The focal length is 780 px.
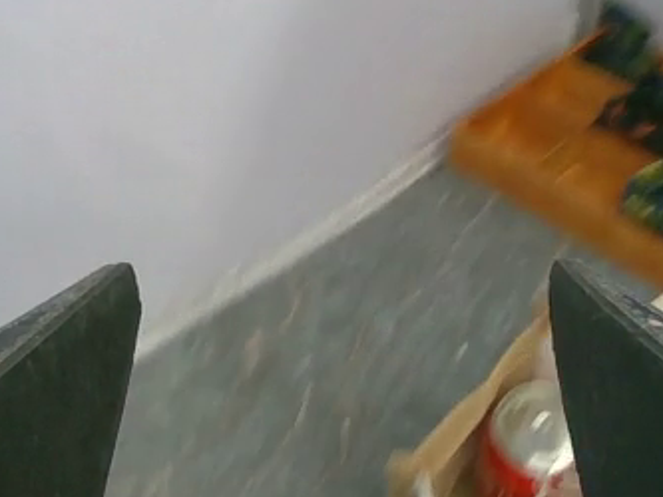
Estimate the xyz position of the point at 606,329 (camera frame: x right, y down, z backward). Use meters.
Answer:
(0.041, 0.012, -0.117)

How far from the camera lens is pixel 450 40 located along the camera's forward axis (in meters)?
0.688

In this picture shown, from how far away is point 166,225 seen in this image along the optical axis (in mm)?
571

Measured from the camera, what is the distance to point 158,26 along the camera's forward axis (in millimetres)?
478

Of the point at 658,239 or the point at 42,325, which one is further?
the point at 658,239

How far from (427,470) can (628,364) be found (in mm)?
290

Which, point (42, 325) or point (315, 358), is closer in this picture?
point (42, 325)

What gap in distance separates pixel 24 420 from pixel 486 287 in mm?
575

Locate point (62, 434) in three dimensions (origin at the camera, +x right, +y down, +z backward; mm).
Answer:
(-38, 26, -113)

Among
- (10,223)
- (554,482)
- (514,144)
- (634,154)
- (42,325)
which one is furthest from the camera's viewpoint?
(514,144)

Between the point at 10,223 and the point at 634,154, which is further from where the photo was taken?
the point at 634,154

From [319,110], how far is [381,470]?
276mm

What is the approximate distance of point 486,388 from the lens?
1.357ft

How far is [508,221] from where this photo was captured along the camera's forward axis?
702 millimetres

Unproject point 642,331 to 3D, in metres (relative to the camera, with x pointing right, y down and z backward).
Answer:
(0.043, 0.011, -0.107)

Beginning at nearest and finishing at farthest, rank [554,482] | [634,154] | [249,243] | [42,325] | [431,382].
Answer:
[42,325] → [554,482] → [431,382] → [249,243] → [634,154]

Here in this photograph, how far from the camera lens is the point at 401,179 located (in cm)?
73.5

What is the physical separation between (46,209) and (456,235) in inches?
13.84

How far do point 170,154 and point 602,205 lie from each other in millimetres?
355

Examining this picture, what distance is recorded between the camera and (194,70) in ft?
1.685

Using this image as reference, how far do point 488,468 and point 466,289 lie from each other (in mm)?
227

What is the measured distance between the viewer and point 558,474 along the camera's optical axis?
41.5 centimetres

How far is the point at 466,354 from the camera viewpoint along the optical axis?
0.605 m
